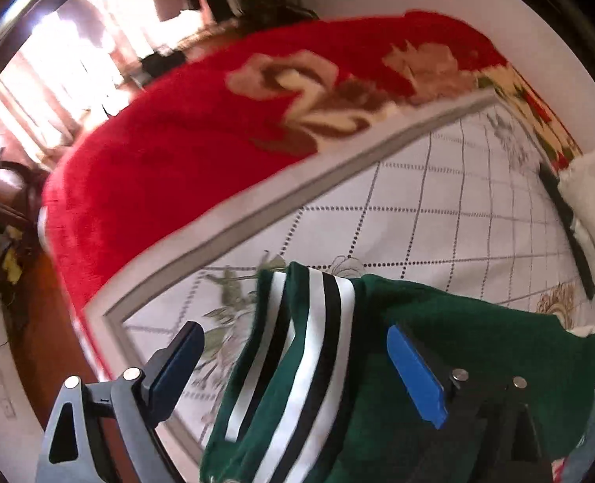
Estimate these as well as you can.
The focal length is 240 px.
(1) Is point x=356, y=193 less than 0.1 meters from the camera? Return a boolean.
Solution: false
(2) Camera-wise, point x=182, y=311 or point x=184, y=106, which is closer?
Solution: point x=182, y=311
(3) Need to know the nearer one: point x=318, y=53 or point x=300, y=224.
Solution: point x=300, y=224
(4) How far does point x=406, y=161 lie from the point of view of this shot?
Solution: 0.246 meters
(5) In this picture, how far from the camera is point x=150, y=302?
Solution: 0.201 meters
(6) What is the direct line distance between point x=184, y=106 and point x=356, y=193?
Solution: 0.257 meters
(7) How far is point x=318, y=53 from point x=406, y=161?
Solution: 0.262 meters
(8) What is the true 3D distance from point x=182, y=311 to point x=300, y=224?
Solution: 0.140 meters
